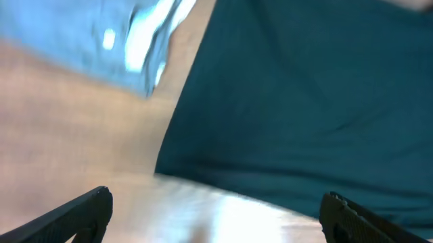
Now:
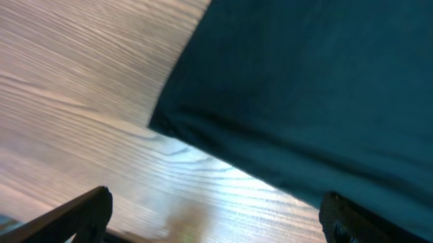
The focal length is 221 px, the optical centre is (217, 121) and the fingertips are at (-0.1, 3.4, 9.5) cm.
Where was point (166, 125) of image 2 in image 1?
[167, 172]
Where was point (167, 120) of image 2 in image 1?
[168, 168]
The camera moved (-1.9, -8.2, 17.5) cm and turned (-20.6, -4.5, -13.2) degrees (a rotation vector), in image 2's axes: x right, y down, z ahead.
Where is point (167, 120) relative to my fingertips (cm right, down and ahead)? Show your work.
Same point in image 1: (168, 168)
Lens distortion: small
Without the rotation = (168, 168) rotated by (20.6, 4.5, 13.2) degrees = (186, 78)
Disparity in y = 78 - 120 = -42 px
Pixels from centre = 78 - 121 = -43 px
Depth = (focal length * move down - pixels from centre * move ahead) / disparity = (221 * (-8.2) - (-43) * 17.5) / (-42) = (-1812.2 - (-752.5)) / (-42) = -1059.7 / (-42) = 25.2 cm
Right of the camera = (x - centre x) * depth / focal length = (167 - 217) * 25.2 / 221 = -5.7 cm
Down from the camera = (y - centre y) * depth / focal length = (120 - 121) * 25.2 / 221 = -0.1 cm
Offset = (right, down, depth) - fingertips = (-5.7, -0.1, 25.2) - (-0.1, 3.4, 9.5) = (-5.6, -3.5, 15.7) cm
Between the fingers? no
